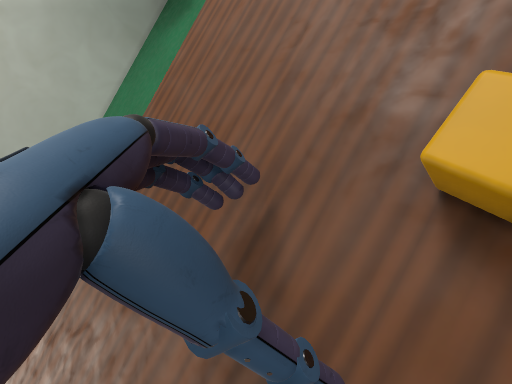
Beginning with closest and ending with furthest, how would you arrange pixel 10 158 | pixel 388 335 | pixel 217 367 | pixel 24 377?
1. pixel 10 158
2. pixel 388 335
3. pixel 217 367
4. pixel 24 377

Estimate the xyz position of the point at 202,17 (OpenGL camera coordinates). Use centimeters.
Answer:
(-7.9, 25.6, -45.5)

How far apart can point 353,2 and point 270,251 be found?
0.222 m

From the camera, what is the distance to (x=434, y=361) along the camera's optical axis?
5.65 inches

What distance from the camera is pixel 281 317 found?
200 millimetres

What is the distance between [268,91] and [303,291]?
187 millimetres

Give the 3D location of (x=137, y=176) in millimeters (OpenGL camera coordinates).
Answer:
(-42, 5, -109)

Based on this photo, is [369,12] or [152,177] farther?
[369,12]

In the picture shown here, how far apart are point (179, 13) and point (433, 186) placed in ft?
11.166

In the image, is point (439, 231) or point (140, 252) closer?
point (140, 252)

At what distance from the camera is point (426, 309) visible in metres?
0.153

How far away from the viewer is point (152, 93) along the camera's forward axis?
2686 millimetres

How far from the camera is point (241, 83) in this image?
1.074 feet

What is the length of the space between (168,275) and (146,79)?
3173 mm

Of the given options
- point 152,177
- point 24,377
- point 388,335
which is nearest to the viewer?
point 388,335

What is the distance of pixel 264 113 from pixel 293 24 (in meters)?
0.101

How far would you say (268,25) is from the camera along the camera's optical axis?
1.101ft

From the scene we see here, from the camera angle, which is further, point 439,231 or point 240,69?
point 240,69

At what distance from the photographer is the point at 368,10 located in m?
0.251

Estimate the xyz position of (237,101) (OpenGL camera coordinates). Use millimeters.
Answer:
(-19, 93, -320)

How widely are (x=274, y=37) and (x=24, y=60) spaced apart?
3357 mm

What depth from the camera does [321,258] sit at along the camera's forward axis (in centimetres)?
19.8

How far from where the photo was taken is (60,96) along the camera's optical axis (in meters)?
3.004
